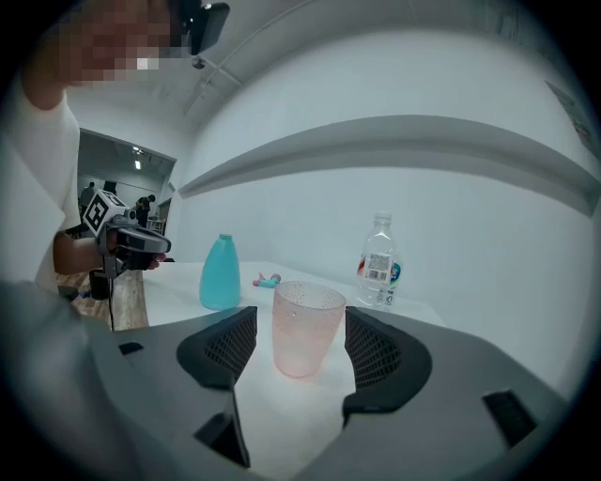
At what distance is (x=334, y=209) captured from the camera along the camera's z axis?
0.69m

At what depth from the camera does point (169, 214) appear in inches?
95.26

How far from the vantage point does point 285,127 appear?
29.11 inches

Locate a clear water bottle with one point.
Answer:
(377,262)

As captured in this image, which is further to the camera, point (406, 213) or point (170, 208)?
point (170, 208)

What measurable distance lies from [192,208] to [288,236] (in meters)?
2.15

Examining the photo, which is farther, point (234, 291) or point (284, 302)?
point (234, 291)

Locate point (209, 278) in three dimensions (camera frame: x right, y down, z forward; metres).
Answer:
(-0.161, 0.074, 0.226)

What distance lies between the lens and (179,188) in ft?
7.38

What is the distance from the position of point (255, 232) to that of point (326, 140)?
30.03 inches

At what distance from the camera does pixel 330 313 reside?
115 mm

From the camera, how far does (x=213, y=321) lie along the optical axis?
6.1 cm

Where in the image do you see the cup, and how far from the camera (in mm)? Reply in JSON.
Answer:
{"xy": [305, 324], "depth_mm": 110}

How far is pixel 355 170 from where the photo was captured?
0.65 meters

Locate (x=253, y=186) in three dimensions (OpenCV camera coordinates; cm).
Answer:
(-37.9, -42.4, 110.0)

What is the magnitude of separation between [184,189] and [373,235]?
325.7 cm

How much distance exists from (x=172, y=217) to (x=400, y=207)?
12.110 feet

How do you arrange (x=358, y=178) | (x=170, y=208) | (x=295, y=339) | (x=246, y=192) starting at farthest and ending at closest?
1. (x=170, y=208)
2. (x=246, y=192)
3. (x=358, y=178)
4. (x=295, y=339)

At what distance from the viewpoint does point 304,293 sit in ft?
0.58
